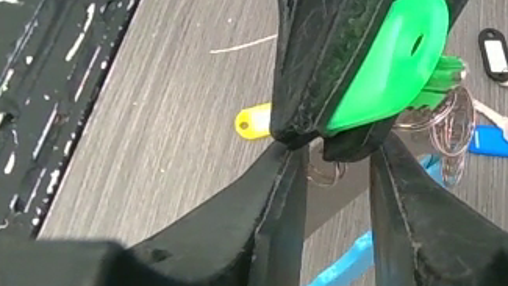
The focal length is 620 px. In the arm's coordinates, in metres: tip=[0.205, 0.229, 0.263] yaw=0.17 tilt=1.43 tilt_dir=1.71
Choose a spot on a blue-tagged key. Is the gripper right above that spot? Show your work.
Blue-tagged key: pixel (488, 141)
Spot straight below the gripper: (337, 143)
Error right in the image ≈ 0.150 m
Error up in the image ≈ 0.121 m
Image right, in the arm's axes = (cos(yaw), sin(yaw)) = (cos(0.17), sin(0.17)) = (0.986, 0.169)
Image up, in the arm's axes = (-sin(yaw), cos(yaw)) = (-0.169, 0.986)
Move = error right × image right + error up × image up = 0.150 × (0.986, 0.169) + 0.121 × (-0.169, 0.986) = (0.127, 0.145) m
Goal = tip + move = (0.205, 0.229) + (0.127, 0.145) = (0.332, 0.374) m
Distance to move = √(0.127² + 0.145²) = 0.193 m
Lined up (within 0.02 m)? 0.193 ≥ 0.02, so no
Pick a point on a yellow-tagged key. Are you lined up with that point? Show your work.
Yellow-tagged key: pixel (252, 124)
Spot straight below the gripper: (337, 143)
Error right in the image ≈ -0.016 m
Error up in the image ≈ 0.125 m
Image right, in the arm's axes = (cos(yaw), sin(yaw)) = (cos(0.17), sin(0.17)) = (0.986, 0.169)
Image up, in the arm's axes = (-sin(yaw), cos(yaw)) = (-0.169, 0.986)
Move = error right × image right + error up × image up = -0.016 × (0.986, 0.169) + 0.125 × (-0.169, 0.986) = (-0.037, 0.121) m
Goal = tip + move = (0.205, 0.229) + (-0.037, 0.121) = (0.168, 0.350) m
Distance to move = √((-0.037)² + 0.121²) = 0.127 m
Lined up (within 0.02 m)? 0.127 ≥ 0.02, so no
